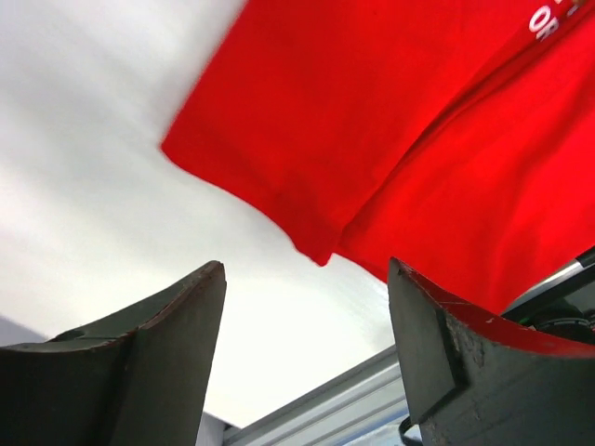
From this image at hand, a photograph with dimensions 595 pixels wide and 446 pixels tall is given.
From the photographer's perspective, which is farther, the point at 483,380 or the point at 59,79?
the point at 59,79

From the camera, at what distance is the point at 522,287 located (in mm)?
239

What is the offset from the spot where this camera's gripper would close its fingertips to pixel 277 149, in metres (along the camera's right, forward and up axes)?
(-0.013, 0.033, 0.057)

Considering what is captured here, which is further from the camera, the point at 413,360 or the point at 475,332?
the point at 413,360

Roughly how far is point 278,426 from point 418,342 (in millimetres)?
281

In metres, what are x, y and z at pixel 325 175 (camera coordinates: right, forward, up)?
(0.012, 0.191, 0.025)

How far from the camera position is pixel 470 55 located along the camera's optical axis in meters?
0.162

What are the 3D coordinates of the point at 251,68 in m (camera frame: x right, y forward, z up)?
(-0.023, 0.161, 0.069)

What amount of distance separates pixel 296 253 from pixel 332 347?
94mm

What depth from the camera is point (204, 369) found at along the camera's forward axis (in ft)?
0.395

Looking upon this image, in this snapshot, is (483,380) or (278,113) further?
(278,113)

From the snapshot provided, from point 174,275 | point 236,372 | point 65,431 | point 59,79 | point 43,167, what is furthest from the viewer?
point 236,372

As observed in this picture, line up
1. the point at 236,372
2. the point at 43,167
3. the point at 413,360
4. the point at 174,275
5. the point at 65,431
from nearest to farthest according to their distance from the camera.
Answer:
the point at 65,431, the point at 413,360, the point at 43,167, the point at 174,275, the point at 236,372

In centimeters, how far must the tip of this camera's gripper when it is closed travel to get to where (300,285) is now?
9.0

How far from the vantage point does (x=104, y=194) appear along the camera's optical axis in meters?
0.195

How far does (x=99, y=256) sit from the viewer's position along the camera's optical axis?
0.218m

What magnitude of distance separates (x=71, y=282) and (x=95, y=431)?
0.197m

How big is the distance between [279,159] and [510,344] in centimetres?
14.1

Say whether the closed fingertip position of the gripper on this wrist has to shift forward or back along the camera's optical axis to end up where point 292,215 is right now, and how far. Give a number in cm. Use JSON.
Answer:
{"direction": "forward", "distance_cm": 5.6}

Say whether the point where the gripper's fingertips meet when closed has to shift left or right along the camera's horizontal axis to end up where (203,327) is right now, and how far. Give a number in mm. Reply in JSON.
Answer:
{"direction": "left", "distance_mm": 33}

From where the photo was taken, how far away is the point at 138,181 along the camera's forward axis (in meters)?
0.192

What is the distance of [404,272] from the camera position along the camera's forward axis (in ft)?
0.411

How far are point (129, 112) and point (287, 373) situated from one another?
22.1 centimetres

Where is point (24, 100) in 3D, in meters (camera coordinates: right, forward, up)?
(-0.129, 0.167, 0.057)

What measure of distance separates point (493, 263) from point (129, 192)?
0.722 feet

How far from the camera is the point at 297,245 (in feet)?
0.712

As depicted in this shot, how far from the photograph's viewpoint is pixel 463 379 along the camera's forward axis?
7.5 centimetres
